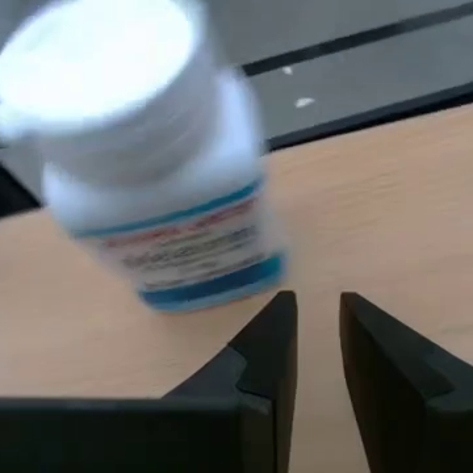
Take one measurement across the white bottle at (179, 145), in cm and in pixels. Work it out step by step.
Real size ≈ 4.4 cm
Endpoints: (43, 171), (259, 131)
Size in pixels = √((259 − 43)² + (171 − 131)²) = 220 px
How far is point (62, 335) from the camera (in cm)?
13.6
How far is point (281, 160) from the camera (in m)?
0.16
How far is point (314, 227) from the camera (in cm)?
14.4
